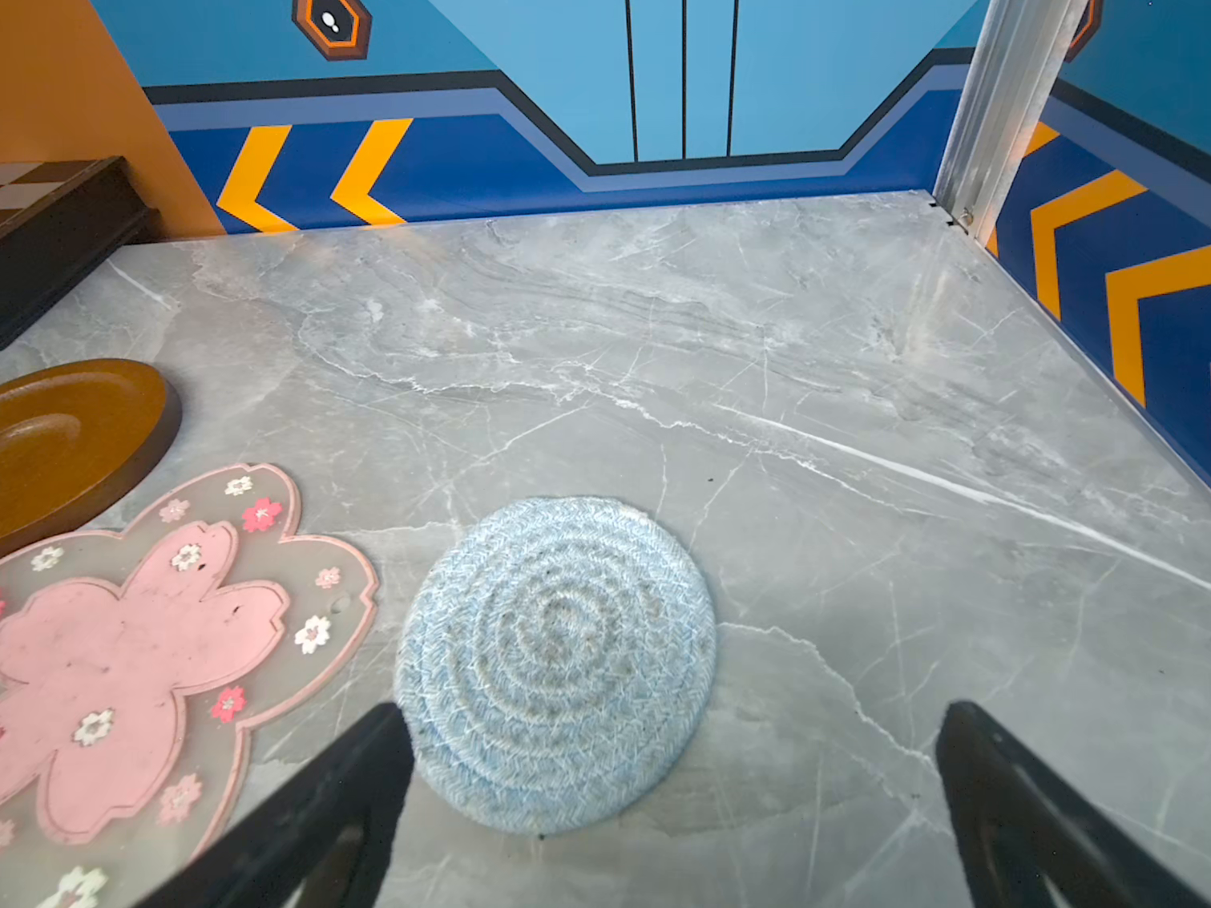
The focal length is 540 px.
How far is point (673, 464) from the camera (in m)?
0.237
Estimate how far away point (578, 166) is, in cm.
41.8
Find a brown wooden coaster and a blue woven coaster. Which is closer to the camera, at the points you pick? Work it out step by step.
Brown wooden coaster: at (36, 454), depth ≈ 24.1 cm
Blue woven coaster: at (559, 638), depth ≈ 18.5 cm
Comparison: 18.5 < 24.1
Answer: blue woven coaster
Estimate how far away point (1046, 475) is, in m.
0.232
